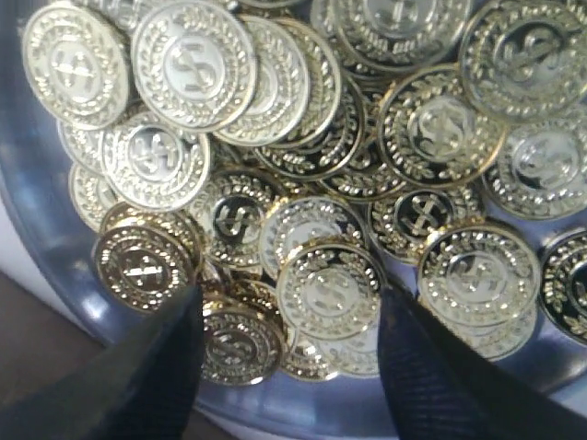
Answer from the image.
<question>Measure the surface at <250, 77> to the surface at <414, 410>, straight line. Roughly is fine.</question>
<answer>Straight line: 3 inches.</answer>
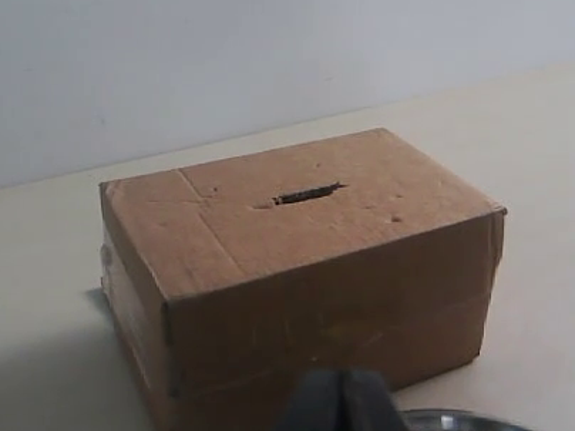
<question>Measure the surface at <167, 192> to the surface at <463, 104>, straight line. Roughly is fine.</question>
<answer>Straight line: 20 inches.</answer>
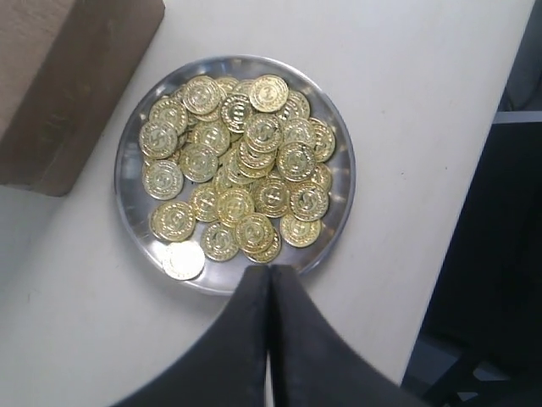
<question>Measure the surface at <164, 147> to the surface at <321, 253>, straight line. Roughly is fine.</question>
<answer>Straight line: 6 inches.</answer>
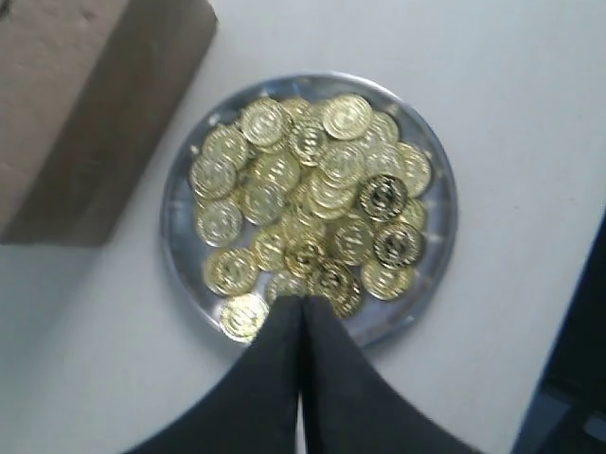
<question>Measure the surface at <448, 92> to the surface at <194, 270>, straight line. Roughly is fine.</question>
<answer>Straight line: 9 inches.</answer>
